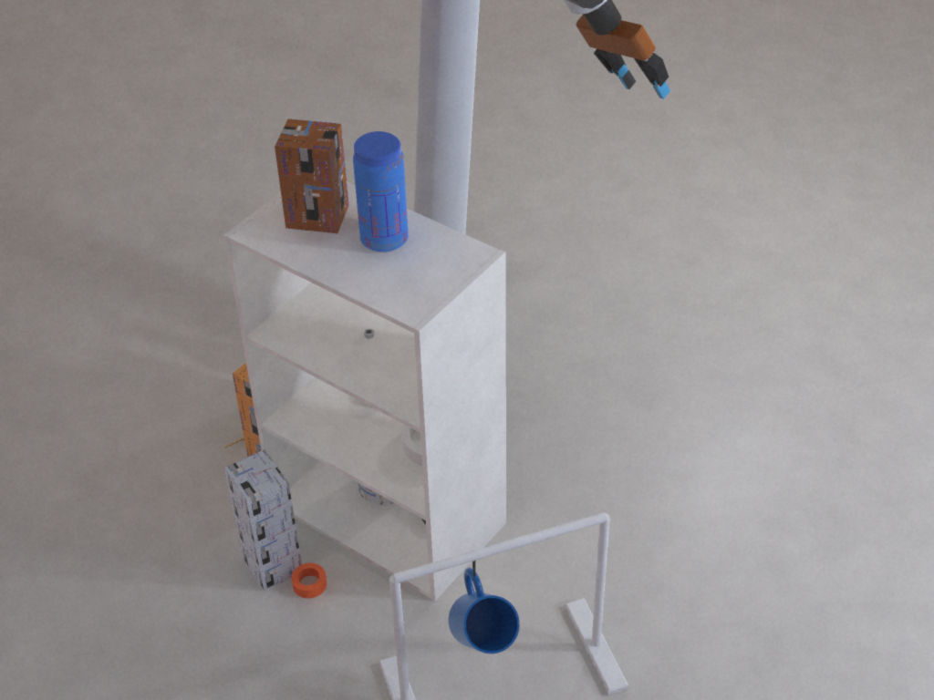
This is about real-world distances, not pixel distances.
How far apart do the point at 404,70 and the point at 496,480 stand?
1.314 m

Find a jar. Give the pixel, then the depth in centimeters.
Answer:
(380, 191), 181.1 centimeters

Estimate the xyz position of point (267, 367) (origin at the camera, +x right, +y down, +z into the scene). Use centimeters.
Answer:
(-28.9, 2.6, 211.5)

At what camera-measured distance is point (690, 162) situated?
2918 millimetres

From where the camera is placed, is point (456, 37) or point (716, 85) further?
point (716, 85)

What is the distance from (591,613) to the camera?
6.941ft

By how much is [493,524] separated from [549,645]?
0.714ft

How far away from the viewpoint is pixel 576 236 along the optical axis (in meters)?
2.757

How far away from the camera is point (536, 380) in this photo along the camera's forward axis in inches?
97.66

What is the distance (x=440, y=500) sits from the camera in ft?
6.637

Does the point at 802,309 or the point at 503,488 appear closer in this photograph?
the point at 503,488

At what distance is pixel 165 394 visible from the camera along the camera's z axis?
2.475m

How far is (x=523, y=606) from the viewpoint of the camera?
7.024ft

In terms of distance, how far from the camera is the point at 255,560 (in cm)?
213.3

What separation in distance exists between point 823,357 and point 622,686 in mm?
771

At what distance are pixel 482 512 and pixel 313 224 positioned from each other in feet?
1.728

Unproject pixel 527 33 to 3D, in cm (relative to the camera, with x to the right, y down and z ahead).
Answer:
(13.7, -71.4, 328.2)

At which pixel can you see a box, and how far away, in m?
(312, 175), 1.854 m

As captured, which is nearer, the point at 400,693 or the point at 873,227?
the point at 400,693
